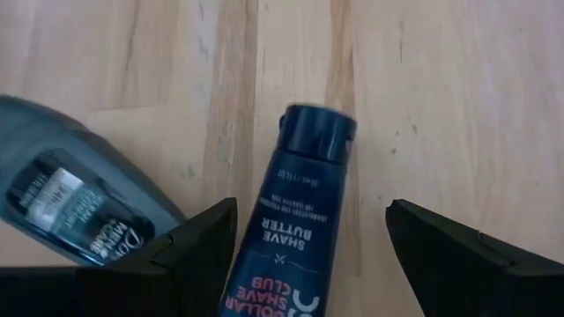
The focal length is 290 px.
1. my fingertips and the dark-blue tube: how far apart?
1.2 centimetres
